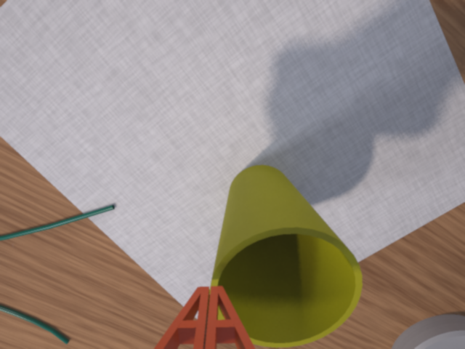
Q1. The cup at (282, 268) — left of the gripper or not? Answer in JSON.
A1. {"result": false}

Q2. hand lined up w/ point (107, 164) to within 4cm? Answer in JSON.
A2. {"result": false}

Q3. Is my end effector aligned on point (320, 315) inside 3.8cm? Answer in JSON.
A3. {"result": false}

Q4. Is the tool tip left of point (99, 248)? Answer in JSON.
A4. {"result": false}

Q5. The cup at (282, 268): how far in front of the fingers, along the direction the hand points (centimeters)? Answer in JSON.
A5. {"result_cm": 5.3}

